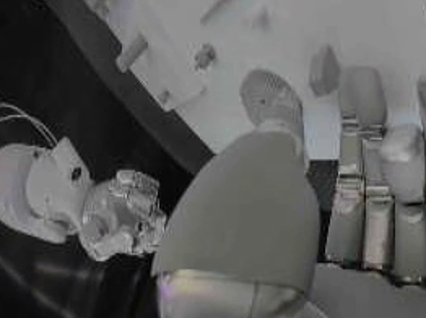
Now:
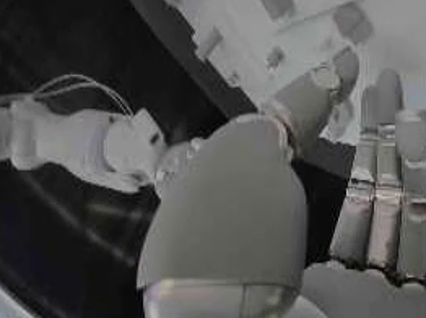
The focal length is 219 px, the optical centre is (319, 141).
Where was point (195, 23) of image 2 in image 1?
[121, 32]
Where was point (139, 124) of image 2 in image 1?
[60, 157]
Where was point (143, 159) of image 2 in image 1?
[67, 201]
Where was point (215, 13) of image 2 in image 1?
[139, 13]
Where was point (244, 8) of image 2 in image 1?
out of view
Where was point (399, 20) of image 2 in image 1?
out of view
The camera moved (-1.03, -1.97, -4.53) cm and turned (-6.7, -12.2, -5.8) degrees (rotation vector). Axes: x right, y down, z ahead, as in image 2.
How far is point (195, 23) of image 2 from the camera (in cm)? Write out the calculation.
In image 1: (121, 32)
Lens distortion: too large to triangulate
Depth ≈ 29.3 cm
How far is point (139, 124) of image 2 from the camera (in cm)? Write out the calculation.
In image 1: (60, 157)
Lens distortion: too large to triangulate
Depth ≈ 29.0 cm
